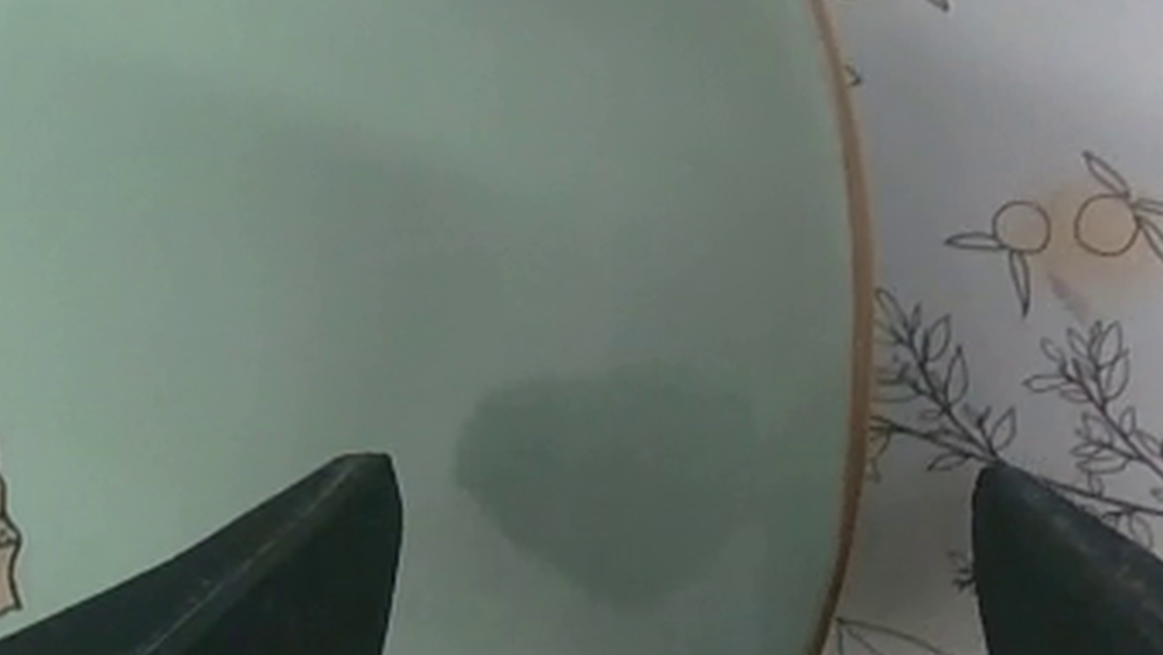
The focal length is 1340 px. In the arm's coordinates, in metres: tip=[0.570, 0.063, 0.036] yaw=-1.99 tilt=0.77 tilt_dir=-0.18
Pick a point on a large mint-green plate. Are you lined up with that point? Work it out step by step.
Large mint-green plate: pixel (223, 15)
Spot straight below the gripper: (702, 472)
Gap right in the image ≈ -0.059 m
Gap up in the image ≈ 0.055 m
Image right, in the arm's axes = (cos(yaw), sin(yaw)) = (cos(-1.99), sin(-1.99)) = (-0.407, -0.913)
Image up, in the arm's axes = (-sin(yaw), cos(yaw)) = (0.913, -0.407)
Move = gap right × image right + gap up × image up = -0.059 × (-0.407, -0.913) + 0.055 × (0.913, -0.407) = (0.074, 0.031) m
Target = tip + move = (0.570, 0.063) + (0.074, 0.031) = (0.644, 0.094) m
Length of the move = √(0.074² + 0.031²) = 0.080 m
Lined up (within 0.02 m)? 0.080 ≥ 0.02, so no
